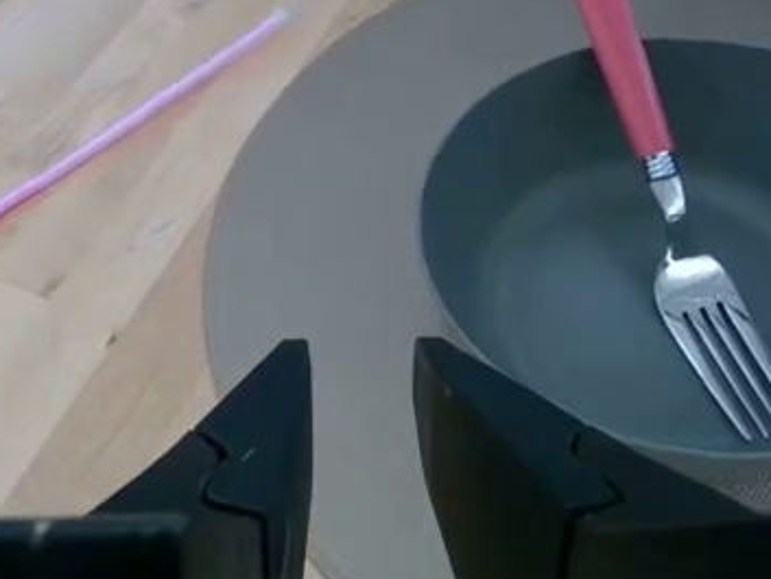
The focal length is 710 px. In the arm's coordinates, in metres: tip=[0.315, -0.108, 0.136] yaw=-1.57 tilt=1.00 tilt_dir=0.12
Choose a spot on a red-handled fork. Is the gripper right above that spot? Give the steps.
Red-handled fork: pixel (630, 75)
Going straight down, the gripper lands at: (408, 573)
Gap right in the image ≈ 0.096 m
Gap up in the image ≈ 0.147 m
Image right, in the arm's axes = (cos(yaw), sin(yaw)) = (cos(-1.57), sin(-1.57)) = (0.001, -1.000)
Image up, in the arm's axes = (-sin(yaw), cos(yaw)) = (1.000, 0.001)
Move = gap right × image right + gap up × image up = 0.096 × (0.001, -1.000) + 0.147 × (1.000, 0.001) = (0.147, -0.096) m
Goal = tip + move = (0.315, -0.108) + (0.147, -0.096) = (0.462, -0.204) m
Length of the move = √(0.147² + (-0.096)²) = 0.176 m
Lined up (within 0.02 m)? 0.176 ≥ 0.02, so no
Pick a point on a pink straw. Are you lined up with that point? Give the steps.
Pink straw: pixel (70, 162)
Going straight down, the gripper lands at: (408, 573)
Gap right in the image ≈ -0.165 m
Gap up in the image ≈ 0.218 m
Image right, in the arm's axes = (cos(yaw), sin(yaw)) = (cos(-1.57), sin(-1.57)) = (0.001, -1.000)
Image up, in the arm's axes = (-sin(yaw), cos(yaw)) = (1.000, 0.001)
Move = gap right × image right + gap up × image up = -0.165 × (0.001, -1.000) + 0.218 × (1.000, 0.001) = (0.218, 0.165) m
Goal = tip + move = (0.315, -0.108) + (0.218, 0.165) = (0.533, 0.057) m
Length of the move = √(0.218² + 0.165²) = 0.273 m
Lined up (within 0.02 m)? 0.273 ≥ 0.02, so no
